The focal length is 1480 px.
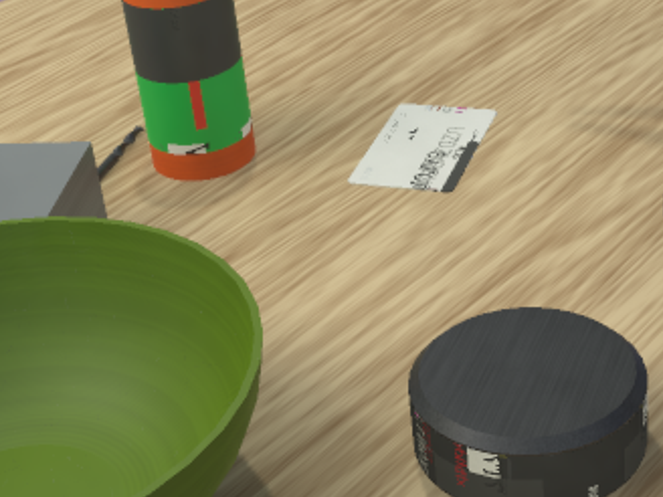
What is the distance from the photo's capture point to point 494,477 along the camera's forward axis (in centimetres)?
50.2

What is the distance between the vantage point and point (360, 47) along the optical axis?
2.823ft

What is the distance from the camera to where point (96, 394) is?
1.897ft

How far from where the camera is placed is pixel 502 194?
701 millimetres
